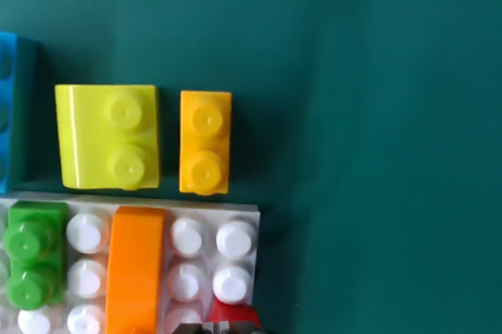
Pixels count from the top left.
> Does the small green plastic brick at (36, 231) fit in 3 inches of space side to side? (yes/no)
yes
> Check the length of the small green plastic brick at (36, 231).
3 inches
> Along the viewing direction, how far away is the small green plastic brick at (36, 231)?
12 inches
